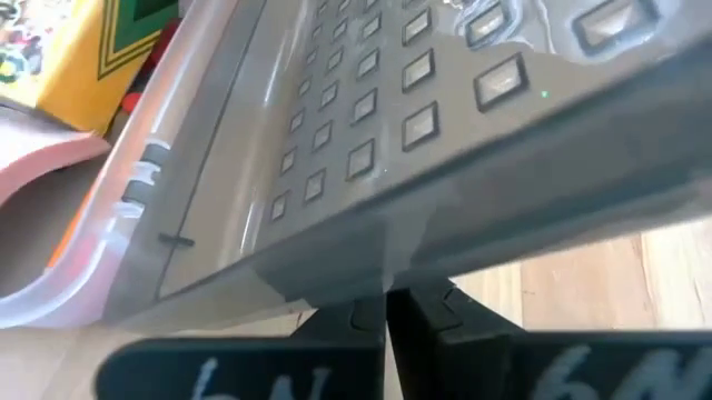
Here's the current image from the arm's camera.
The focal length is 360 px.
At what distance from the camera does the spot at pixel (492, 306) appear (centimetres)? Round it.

About 12 centimeters.

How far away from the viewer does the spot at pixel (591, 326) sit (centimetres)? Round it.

About 12 centimeters.

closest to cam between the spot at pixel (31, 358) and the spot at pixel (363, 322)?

The spot at pixel (363, 322).

